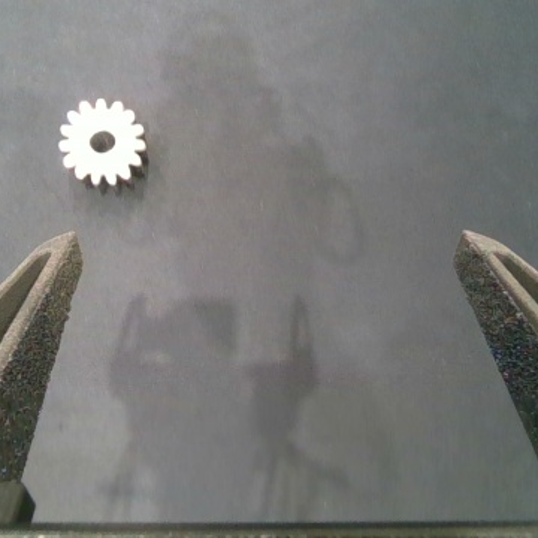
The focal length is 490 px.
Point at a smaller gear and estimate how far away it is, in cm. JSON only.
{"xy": [102, 144], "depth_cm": 29.8}
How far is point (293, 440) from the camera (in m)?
0.318
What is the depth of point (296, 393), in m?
0.319
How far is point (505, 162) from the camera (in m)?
0.340
